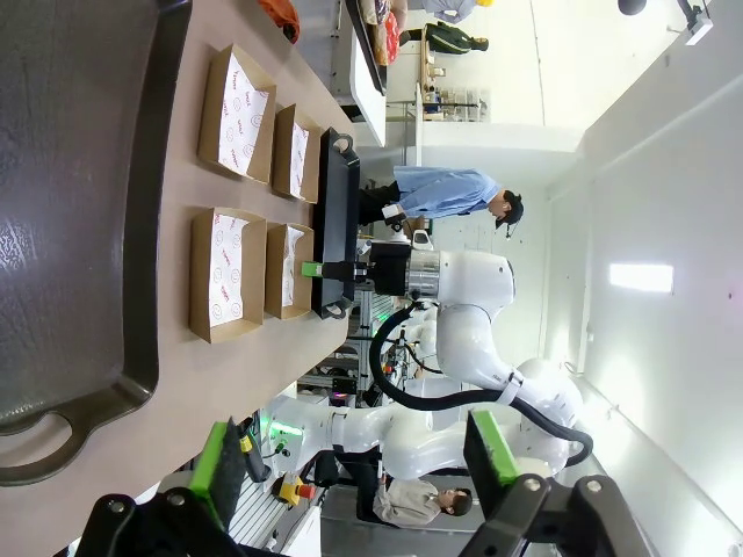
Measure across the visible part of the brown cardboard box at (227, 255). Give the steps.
Actual size ~ 15.8 cm
Endpoints: (226, 341), (229, 209)
Size in the image = sqrt((229 - 226)**2 + (341 - 209)**2) = 132 px
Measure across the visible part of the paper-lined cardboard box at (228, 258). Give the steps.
Actual size ~ 15.9 cm
Endpoints: (225, 341), (230, 208)
Size in the image = sqrt((230 - 225)**2 + (341 - 208)**2) = 133 px
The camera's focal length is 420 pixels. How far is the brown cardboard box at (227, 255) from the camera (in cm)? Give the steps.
Distance = focal length * actual size / size in the image = 420 * 15.8 / 132 = 50.3 cm
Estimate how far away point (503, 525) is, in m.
0.077
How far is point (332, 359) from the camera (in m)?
2.624
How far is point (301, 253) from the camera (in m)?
0.748
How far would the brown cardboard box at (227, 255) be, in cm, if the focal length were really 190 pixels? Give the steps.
Distance = focal length * actual size / size in the image = 190 * 15.8 / 132 = 22.7 cm
